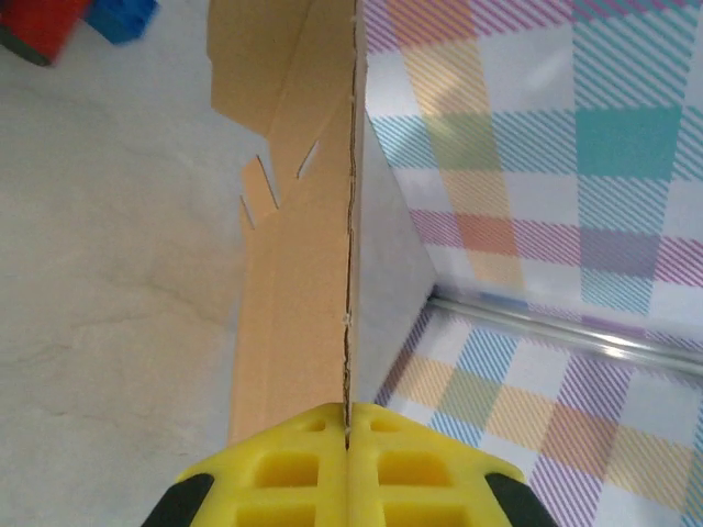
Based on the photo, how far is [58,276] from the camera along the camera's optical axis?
32.2 cm

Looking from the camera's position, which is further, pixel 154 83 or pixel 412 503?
pixel 154 83

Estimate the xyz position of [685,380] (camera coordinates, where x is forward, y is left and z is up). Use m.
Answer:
(0.634, -0.506, -0.172)

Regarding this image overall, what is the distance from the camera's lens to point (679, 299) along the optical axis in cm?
56.4

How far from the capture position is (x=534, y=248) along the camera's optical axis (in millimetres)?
629

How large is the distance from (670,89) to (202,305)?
0.47 metres

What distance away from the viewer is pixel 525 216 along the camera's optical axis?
1.919 feet

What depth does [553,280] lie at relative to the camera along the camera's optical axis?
2.193 feet

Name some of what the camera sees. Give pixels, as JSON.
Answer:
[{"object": "paper box", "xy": [297, 275]}]

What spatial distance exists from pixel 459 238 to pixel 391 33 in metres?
0.34

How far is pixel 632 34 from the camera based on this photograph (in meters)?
0.35

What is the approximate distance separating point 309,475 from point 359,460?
0.035ft

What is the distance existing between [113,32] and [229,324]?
0.915 ft

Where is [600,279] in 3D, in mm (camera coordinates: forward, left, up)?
(611, -364, -21)

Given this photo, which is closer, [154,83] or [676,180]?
[154,83]

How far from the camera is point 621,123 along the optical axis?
0.42 m

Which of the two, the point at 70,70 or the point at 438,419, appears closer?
the point at 70,70

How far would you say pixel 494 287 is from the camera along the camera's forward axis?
2.507ft
